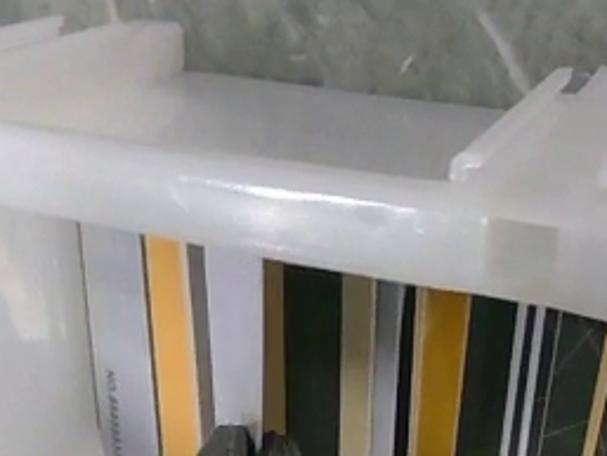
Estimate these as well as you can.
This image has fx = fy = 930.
Q1. So how far away from us is the spot at (457, 128) in this picture? Roughly is fine. Say it as you would aloud.
A1. one hundred fifty-seven millimetres

Q2. Distance of the spot at (520, 346) from the lens? Roughly is fine. Say it as you would aloud.
A2. one hundred sixty millimetres

Q3. What distance is there between the spot at (520, 268) and the spot at (369, 414)? Roughly is fine. Say it as you would aloud.
A3. eighty-one millimetres

Q4. Quick one: depth of the spot at (440, 192)? Roughly is fine. Say it as you would aloud.
A4. ninety-three millimetres

Q5. In three-dimensional space, how far apart are the spot at (508, 246) and the spot at (440, 192)? Roughly is fine. Say it as you would aloud.
A5. nine millimetres

